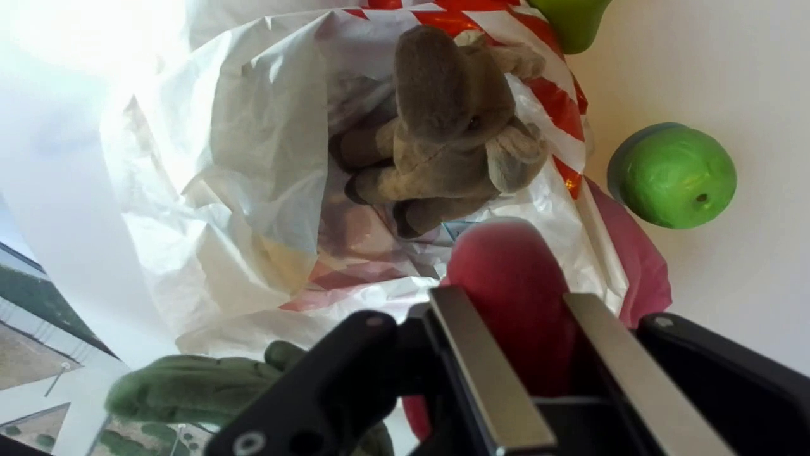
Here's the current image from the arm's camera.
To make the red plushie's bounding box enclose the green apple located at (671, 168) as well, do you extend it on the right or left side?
right

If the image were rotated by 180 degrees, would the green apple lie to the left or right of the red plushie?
left

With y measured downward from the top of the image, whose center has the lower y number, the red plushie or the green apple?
the green apple

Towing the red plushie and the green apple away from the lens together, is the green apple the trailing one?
no

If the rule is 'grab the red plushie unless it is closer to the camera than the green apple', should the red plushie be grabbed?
no

